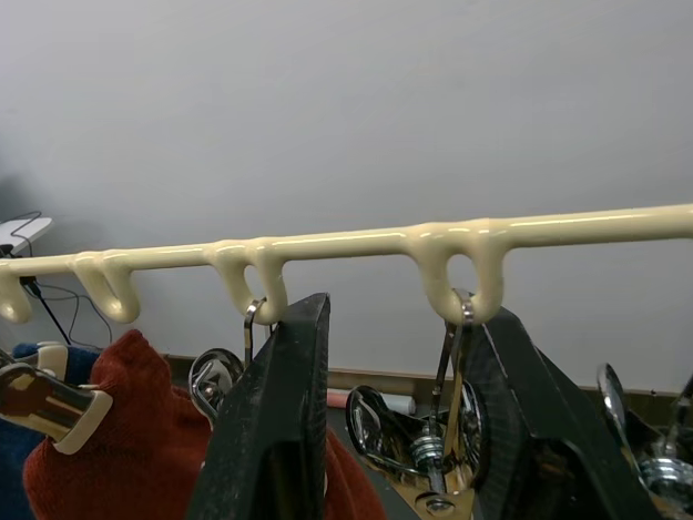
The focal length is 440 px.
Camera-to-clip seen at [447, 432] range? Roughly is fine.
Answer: about 91 mm
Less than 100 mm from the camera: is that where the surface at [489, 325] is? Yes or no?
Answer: yes
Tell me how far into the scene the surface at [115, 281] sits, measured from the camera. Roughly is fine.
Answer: about 95 mm
